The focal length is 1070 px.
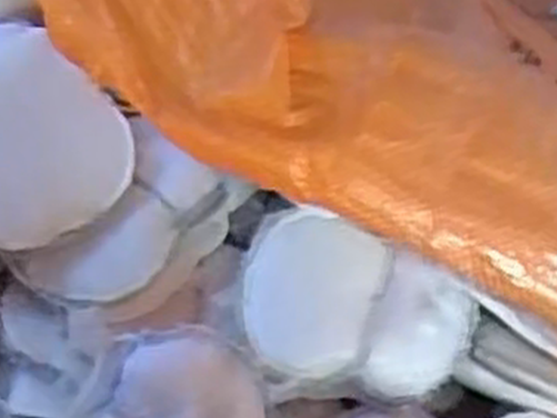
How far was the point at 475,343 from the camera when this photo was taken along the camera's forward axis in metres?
0.822

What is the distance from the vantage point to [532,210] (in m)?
0.406

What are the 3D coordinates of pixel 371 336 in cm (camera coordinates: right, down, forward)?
(7.0, 9.5, 79.4)

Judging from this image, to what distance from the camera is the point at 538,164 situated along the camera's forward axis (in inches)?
16.36

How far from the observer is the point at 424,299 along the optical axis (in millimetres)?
793

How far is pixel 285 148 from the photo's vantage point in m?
0.403

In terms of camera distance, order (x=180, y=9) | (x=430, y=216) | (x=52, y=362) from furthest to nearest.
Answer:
(x=52, y=362), (x=180, y=9), (x=430, y=216)

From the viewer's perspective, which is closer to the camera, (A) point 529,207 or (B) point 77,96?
(A) point 529,207

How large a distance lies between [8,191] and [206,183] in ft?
0.489

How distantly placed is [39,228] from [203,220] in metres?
0.126

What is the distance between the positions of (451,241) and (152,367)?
1.299ft

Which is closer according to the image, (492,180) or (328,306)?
(492,180)

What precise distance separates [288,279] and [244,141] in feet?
1.371

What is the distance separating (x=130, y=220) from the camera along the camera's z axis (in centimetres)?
79.8

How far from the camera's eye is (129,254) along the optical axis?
31.10 inches

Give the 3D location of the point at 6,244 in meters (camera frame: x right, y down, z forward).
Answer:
(-0.200, 0.026, 0.782)

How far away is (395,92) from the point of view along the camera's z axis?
0.412 meters

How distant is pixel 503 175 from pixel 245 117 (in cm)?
10.1

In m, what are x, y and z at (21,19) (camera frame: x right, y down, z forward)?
(-0.200, -0.147, 0.837)

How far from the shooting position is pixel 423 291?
79.5cm

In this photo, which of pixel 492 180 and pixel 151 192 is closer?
pixel 492 180

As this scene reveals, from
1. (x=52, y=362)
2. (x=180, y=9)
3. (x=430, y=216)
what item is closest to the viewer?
(x=430, y=216)

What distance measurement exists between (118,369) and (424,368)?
0.763 ft
